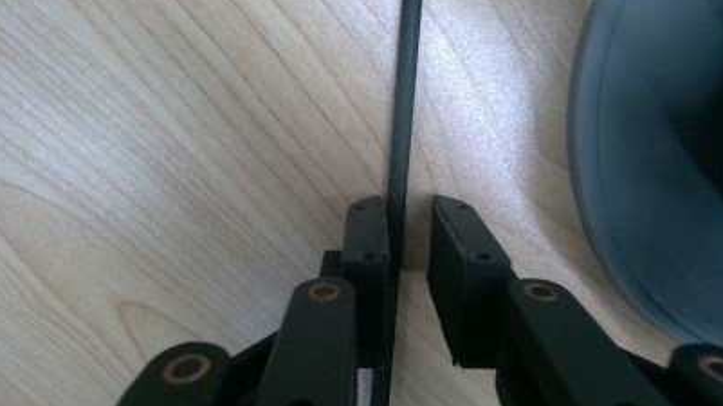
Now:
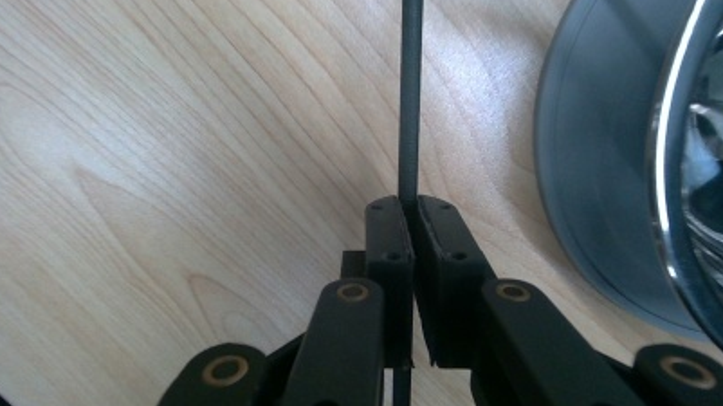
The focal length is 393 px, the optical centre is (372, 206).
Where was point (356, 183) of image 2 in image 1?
[339, 181]
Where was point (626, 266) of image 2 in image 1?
[681, 286]
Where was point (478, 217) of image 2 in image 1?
[496, 226]
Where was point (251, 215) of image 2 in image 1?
[201, 224]
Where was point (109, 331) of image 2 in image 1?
[9, 378]
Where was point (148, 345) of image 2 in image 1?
[65, 395]
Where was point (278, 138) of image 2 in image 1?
[236, 121]
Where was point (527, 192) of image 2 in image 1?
[558, 193]
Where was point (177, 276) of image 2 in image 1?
[103, 305]
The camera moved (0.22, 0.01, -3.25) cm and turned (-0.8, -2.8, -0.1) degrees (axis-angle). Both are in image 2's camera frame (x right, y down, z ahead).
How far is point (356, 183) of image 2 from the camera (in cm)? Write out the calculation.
Match in image 1: (339, 181)
Lens distortion: small
With the camera's turn undone = (339, 181) rotated by (0.8, 2.8, 0.1) degrees = (358, 176)
Parallax in y = 176 - 183 = -7 px, too small to triangulate
Estimated depth: about 13.9 cm
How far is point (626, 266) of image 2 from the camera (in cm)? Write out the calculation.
Match in image 1: (681, 286)
Lens distortion: small
With the camera's turn undone = (681, 286) rotated by (0.8, 2.8, 0.1) degrees = (712, 284)
Parallax in x = 712 - 626 = 86 px
Pixels from centre = 712 - 372 = 340 px
Depth = (focal length * move right - pixels from centre * move ahead) / parallax = (393 * 0.22 - 340 * (-3.25)) / 86 = (86.46 - (-1105)) / 86 = 1191.46 / 86 = 13.9 cm
